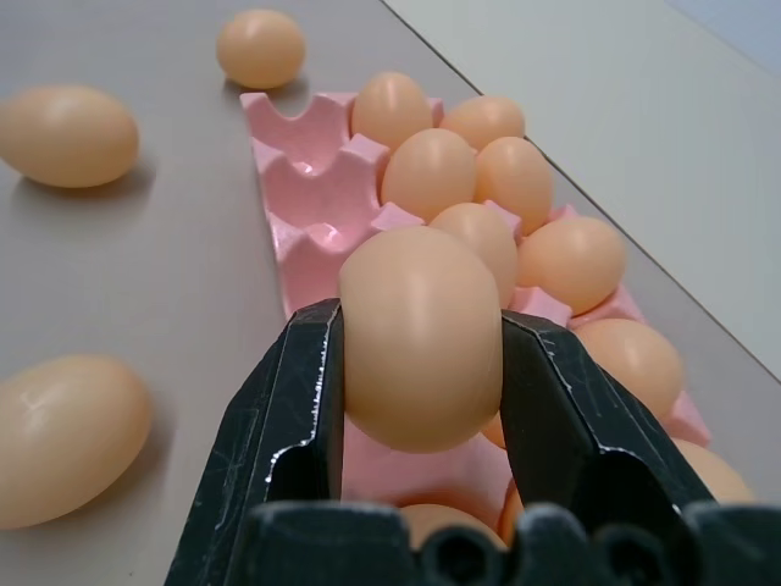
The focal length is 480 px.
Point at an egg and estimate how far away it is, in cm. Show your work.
Pixel: (75, 412)
Endpoints: (75, 355), (75, 508)
Apparent size = 508 - 355 = 153 px
Real size ≈ 4.0 cm
Distance from the camera = focal length · real size / apparent size = 480 · 4.0 / 153 = 12.5 cm
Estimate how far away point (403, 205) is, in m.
0.199
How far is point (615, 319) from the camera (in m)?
0.177
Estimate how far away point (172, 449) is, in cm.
15.0
